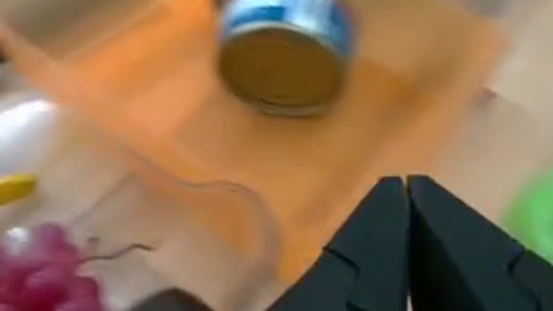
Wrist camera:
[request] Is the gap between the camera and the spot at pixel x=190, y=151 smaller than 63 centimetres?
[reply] yes
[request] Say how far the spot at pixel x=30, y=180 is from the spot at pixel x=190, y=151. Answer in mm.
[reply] ~86 millimetres
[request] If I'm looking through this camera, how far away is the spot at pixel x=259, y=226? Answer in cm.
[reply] ~31.9 centimetres
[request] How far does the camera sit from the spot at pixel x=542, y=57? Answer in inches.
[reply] ~16.2 inches
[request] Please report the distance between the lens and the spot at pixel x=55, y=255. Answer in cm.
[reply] ~25.4 centimetres
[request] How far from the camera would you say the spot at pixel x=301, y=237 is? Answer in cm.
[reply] ~32.4 centimetres
